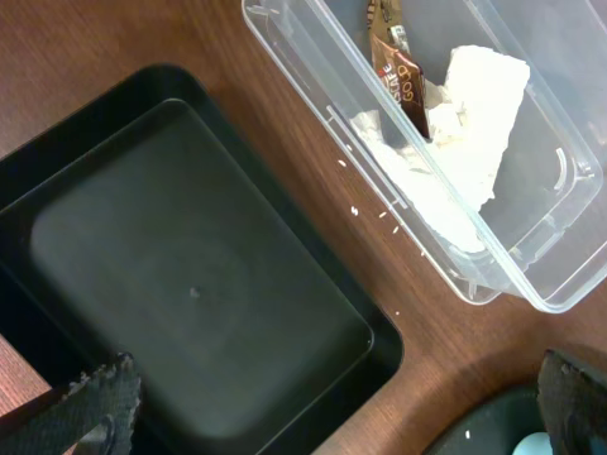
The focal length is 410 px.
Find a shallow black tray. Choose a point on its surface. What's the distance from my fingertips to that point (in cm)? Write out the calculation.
Where the fingertips would meet: at (338, 374), depth ≈ 9.5 cm
Shallow black tray: at (129, 244), depth ≈ 29.7 cm
Ahead = object depth − fingertip depth = 29.7 − 9.5 = 20.2 cm
Right of the fingertips ≈ -15.4 cm
Down from the fingertips ≈ -2.2 cm
Distance = √(ahead² + right² + down²) = √(20.2² + (-15.4)² + (-2.2)²) = 25.5 cm
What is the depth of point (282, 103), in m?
0.328
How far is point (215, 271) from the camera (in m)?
0.310
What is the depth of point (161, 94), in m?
0.297
